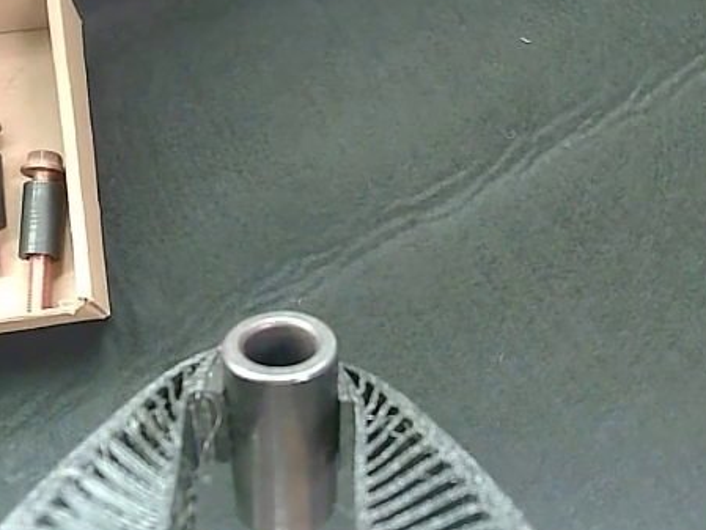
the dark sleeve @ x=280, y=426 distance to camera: 11.5cm
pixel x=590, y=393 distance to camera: 32.9cm
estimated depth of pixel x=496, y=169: 35.2cm
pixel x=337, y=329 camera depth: 32.5cm
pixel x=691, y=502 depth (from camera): 32.1cm
